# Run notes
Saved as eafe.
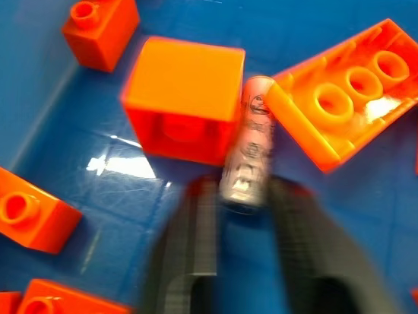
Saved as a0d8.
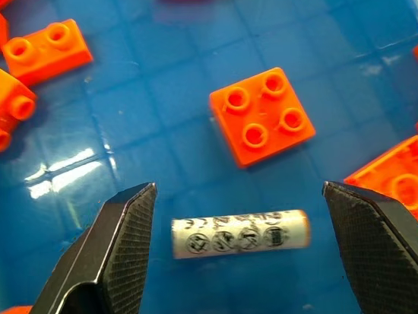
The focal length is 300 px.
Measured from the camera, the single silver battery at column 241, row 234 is 105 millimetres away.
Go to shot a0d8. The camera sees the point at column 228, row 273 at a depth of 113 millimetres.
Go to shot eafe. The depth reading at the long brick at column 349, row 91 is 103 millimetres.
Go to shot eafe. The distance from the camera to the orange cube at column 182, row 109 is 86 millimetres.
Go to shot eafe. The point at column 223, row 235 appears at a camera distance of 102 millimetres.
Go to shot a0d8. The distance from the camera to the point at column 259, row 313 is 110 millimetres.
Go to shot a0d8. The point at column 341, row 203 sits 91 millimetres from the camera.
